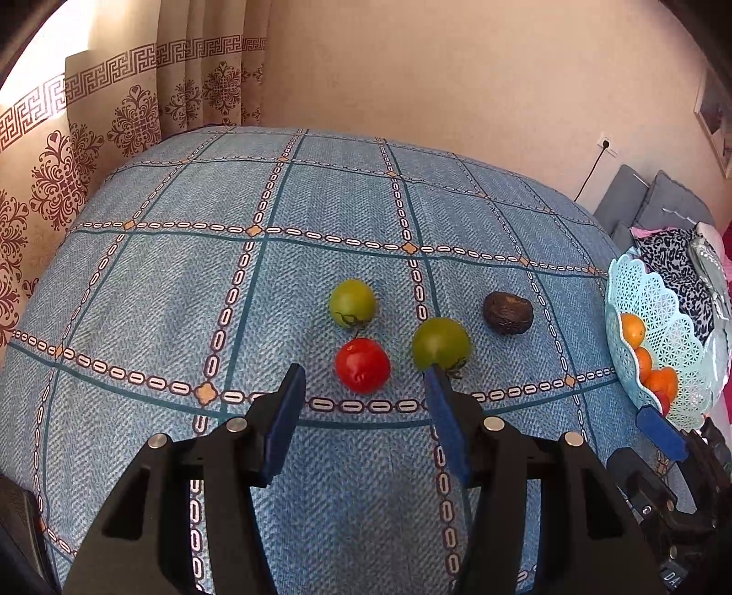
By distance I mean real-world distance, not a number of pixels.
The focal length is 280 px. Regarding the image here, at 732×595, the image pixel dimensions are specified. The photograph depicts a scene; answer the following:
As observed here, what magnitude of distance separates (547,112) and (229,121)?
1.187 meters

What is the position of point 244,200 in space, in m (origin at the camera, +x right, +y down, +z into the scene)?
(-0.107, -0.091, 0.228)

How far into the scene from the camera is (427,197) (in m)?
0.288

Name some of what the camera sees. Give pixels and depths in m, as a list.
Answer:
- blue checked tablecloth (183,283): 0.164 m

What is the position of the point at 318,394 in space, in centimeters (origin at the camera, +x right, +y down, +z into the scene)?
(-2.3, 5.0, 14.2)

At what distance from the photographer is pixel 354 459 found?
126 mm

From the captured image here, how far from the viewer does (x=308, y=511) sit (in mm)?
104

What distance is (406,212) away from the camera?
265mm

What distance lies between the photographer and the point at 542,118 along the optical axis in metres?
0.815

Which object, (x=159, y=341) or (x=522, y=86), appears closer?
(x=159, y=341)

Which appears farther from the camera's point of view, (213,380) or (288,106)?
(288,106)

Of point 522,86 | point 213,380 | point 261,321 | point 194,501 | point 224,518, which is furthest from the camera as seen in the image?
point 522,86

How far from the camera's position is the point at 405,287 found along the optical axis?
0.203 meters

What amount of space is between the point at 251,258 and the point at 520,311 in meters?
0.196

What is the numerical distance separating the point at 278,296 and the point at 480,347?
0.141 metres

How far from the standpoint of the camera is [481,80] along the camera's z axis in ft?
2.439

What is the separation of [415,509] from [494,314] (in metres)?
0.136

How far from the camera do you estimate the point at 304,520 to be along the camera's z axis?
0.101 m
